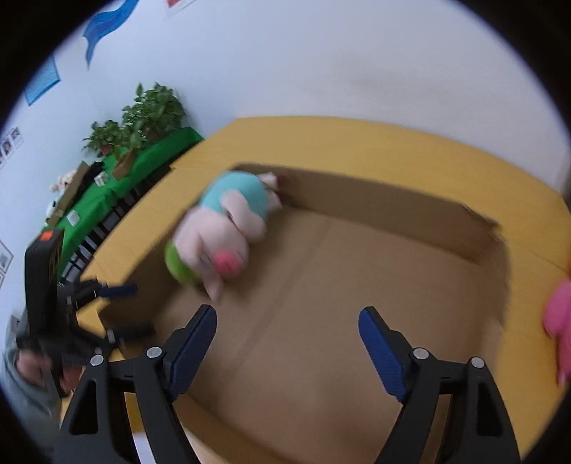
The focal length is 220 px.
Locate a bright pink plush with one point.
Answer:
(559,321)

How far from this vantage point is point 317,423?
0.566 feet

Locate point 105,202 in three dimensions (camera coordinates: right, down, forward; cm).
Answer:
(-83.1, -20.1, 73.0)

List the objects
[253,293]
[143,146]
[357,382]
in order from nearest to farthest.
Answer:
[357,382] < [253,293] < [143,146]

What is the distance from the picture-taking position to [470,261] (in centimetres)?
23.5

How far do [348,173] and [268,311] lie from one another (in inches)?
12.23

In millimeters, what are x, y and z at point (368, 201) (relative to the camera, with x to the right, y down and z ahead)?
(112, -62, 283)

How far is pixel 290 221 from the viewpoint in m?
0.352

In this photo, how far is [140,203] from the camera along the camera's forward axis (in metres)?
0.540

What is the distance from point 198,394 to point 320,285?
21.2cm

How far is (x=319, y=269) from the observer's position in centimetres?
28.9

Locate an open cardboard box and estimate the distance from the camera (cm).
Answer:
(357, 286), 26.3 cm

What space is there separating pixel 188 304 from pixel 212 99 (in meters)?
0.982

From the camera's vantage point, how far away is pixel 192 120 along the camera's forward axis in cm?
99.4

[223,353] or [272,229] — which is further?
[272,229]

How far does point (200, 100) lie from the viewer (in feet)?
2.824

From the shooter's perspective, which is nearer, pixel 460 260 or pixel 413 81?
pixel 460 260

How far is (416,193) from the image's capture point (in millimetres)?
233

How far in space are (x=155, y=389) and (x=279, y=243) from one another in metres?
0.285
